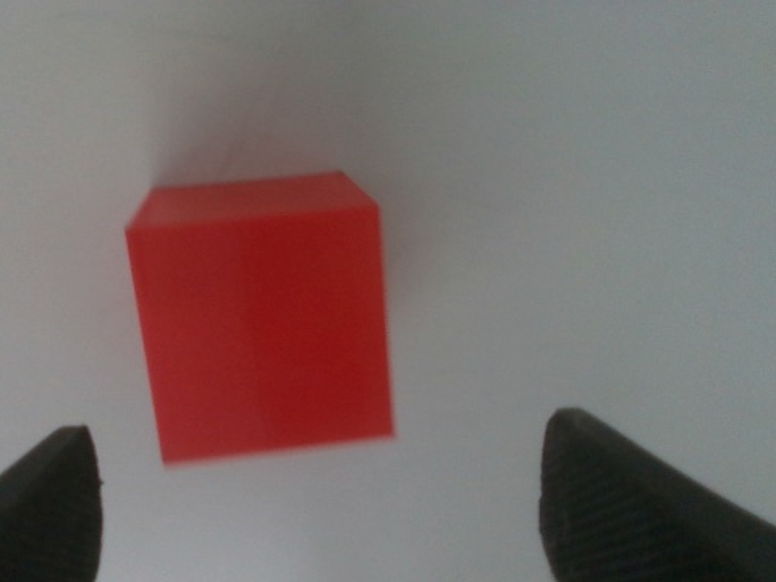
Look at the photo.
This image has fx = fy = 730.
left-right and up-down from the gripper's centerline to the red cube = 1.2 centimetres to the left, 1.7 centimetres up
